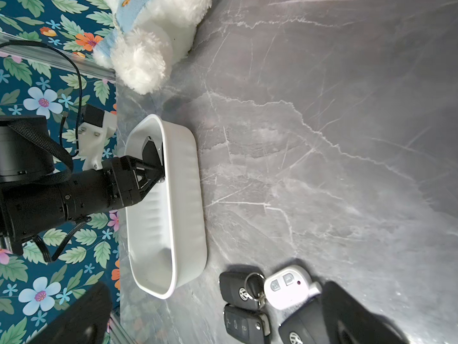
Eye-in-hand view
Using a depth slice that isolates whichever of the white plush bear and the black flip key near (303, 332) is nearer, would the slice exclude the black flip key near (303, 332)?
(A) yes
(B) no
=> (B) no
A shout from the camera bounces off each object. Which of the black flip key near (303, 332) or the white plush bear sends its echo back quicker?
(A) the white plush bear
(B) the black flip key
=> (B) the black flip key
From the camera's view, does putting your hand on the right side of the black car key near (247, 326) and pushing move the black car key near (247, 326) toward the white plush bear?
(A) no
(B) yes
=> (B) yes
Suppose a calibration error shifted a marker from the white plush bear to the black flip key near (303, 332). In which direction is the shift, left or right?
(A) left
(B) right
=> (B) right
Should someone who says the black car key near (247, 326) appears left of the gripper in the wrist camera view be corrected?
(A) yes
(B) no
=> (A) yes
